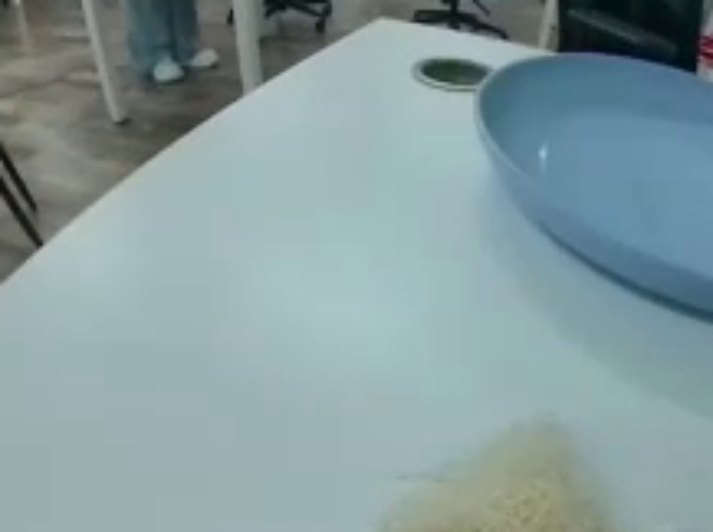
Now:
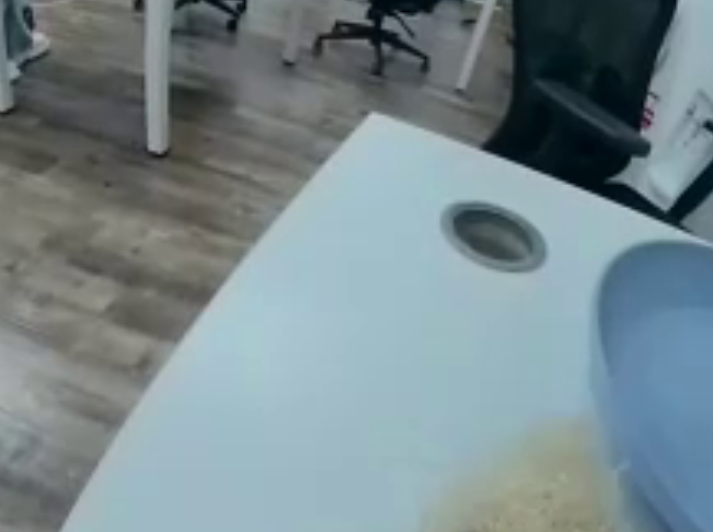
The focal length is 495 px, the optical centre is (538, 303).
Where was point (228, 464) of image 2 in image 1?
[212, 169]
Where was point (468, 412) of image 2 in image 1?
[389, 152]
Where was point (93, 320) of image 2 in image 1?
hidden
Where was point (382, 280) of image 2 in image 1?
[353, 96]
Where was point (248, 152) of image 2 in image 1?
hidden
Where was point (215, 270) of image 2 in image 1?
hidden
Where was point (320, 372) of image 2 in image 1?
[289, 134]
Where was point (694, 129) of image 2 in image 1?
out of view
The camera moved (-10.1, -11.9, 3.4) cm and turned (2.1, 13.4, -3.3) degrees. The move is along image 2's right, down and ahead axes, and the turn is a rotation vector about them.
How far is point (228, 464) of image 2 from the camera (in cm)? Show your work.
In image 1: (212, 169)
Lens distortion: too large to triangulate
Estimated depth ≈ 13.8 cm
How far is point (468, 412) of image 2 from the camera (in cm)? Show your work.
In image 1: (389, 152)
Lens distortion: small
With the camera's turn undone = (389, 152) rotated by (-2.1, -13.4, 3.3) degrees = (263, 145)
Parallax in y = 145 − 412 = -267 px
Pixels from centre = 145 − 303 = -158 px
Depth = (focal length × move down − pixels from centre × move ahead) / parallax = (495 × (-11.9) − (-158) × 3.4) / (-267) = (-5890.5 − (-537.2)) / (-267) = -5353.3 / (-267) = 20.0 cm
